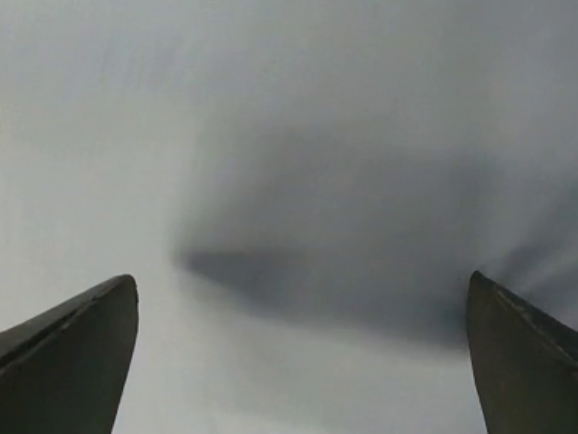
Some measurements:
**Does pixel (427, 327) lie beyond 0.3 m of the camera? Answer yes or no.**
No.

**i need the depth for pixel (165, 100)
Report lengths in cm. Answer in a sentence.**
The distance between the lens and pixel (165, 100) is 14.8 cm.

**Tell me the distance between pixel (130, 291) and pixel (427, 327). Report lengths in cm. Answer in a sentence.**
The estimated distance from pixel (427, 327) to pixel (130, 291) is 7.6 cm.

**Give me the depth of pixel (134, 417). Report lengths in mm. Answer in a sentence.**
The distance between the lens and pixel (134, 417) is 207 mm.

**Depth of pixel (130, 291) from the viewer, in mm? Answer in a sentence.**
The z-distance from the camera to pixel (130, 291) is 147 mm.

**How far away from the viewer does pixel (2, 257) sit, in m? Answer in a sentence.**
Pixel (2, 257) has a depth from the camera of 0.189 m.

